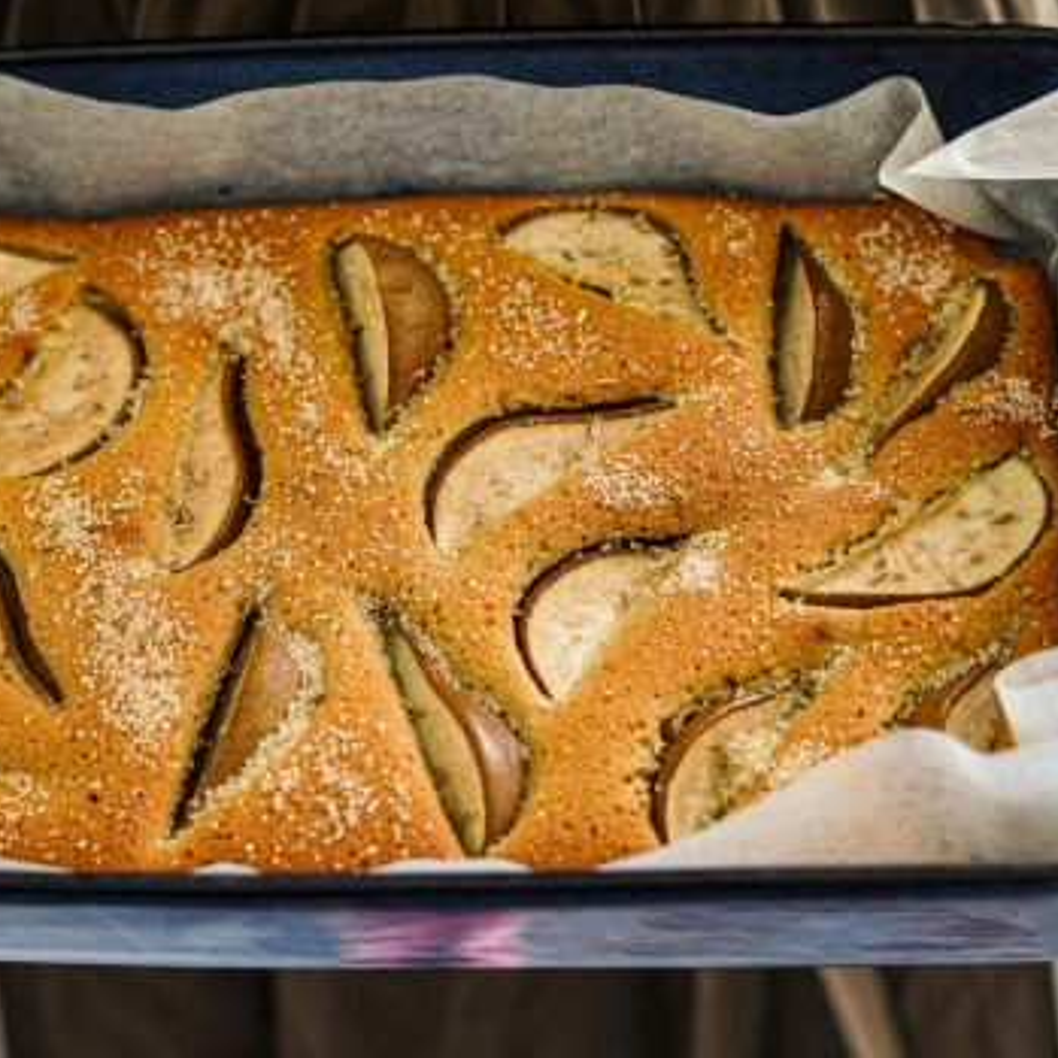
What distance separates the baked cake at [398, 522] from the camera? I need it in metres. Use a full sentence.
Seen from the camera, the baked cake at [398, 522] lies at a depth of 0.676 metres.
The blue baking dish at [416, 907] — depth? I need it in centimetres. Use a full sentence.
Seen from the camera, the blue baking dish at [416, 907] lies at a depth of 57.6 centimetres.
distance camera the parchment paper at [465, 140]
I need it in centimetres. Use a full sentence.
The estimated depth of the parchment paper at [465, 140] from the camera is 72.0 centimetres.
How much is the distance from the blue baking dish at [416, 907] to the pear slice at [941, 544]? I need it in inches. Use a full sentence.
Measured in 3D, the distance from the blue baking dish at [416, 907] to the pear slice at [941, 544] is 6.2 inches.
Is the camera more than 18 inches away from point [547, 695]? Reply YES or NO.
YES.
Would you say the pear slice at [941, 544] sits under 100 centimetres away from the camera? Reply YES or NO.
YES.
